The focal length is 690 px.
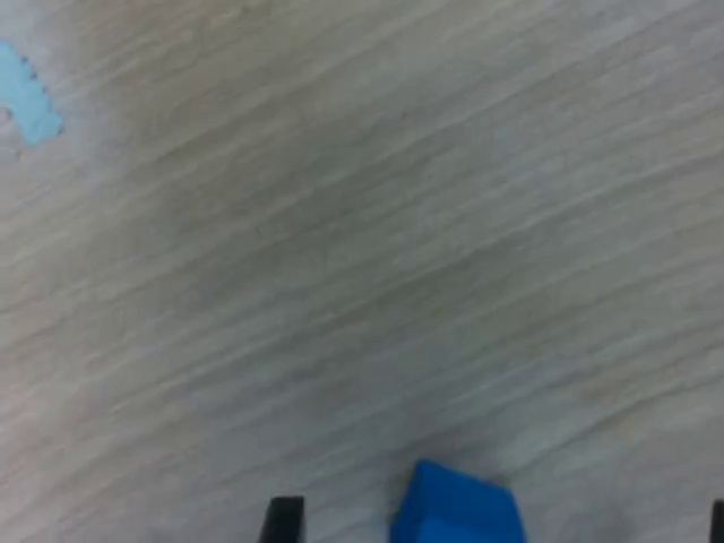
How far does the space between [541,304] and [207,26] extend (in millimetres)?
101

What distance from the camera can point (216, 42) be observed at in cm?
15.8

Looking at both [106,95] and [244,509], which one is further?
[244,509]

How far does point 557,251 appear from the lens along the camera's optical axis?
0.17 m

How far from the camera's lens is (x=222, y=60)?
6.24 inches

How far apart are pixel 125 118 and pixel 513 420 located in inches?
4.71

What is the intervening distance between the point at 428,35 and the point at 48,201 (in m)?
0.10

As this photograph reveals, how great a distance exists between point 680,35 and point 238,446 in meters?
0.14

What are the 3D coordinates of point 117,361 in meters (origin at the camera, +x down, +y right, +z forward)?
(0.022, -0.062, 0.177)

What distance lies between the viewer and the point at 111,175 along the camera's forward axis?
0.17m

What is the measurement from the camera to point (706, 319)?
16.7cm

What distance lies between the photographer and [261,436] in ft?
0.59

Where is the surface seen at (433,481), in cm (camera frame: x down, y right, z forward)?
(5.1, 1.8, 17.0)

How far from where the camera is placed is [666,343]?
6.65 inches

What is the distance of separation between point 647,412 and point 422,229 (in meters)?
0.07

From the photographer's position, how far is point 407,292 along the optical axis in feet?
0.56

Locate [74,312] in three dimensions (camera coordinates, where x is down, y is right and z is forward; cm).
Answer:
(1.0, -7.2, 17.5)

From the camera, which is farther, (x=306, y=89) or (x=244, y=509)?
(x=244, y=509)

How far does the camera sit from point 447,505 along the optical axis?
0.16 meters

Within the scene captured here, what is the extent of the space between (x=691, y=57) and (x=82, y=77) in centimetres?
13.7
